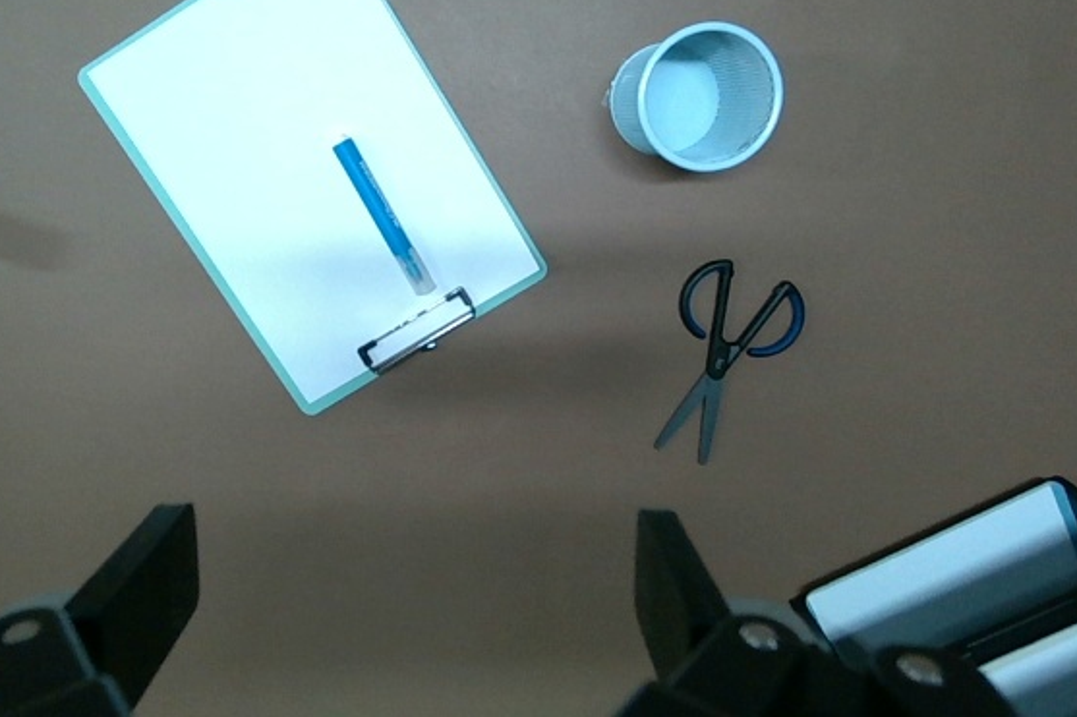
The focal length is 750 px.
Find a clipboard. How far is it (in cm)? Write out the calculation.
Location: (229, 99)
Opposite edges: (194, 250), (439, 89)
Span in pixels = sqrt((439 - 194)^2 + (250 - 89)^2) = 293 px
Real span ≈ 22.1 cm
Depth = focal length * real span / span in pixels = 750 * 22.1 / 293 = 56.6 cm
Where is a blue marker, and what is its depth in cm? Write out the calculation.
Location: (362, 180)
Opposite edges: (341, 142), (427, 293)
Span in pixels = sqrt((427 - 341)^2 + (293 - 142)^2) = 174 px
Real span ≈ 12.9 cm
Depth = focal length * real span / span in pixels = 750 * 12.9 / 174 = 55.6 cm
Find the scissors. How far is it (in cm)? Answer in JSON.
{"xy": [724, 350], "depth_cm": 58.0}
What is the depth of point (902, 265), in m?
0.574
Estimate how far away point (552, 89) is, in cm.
55.1
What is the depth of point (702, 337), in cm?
58.1
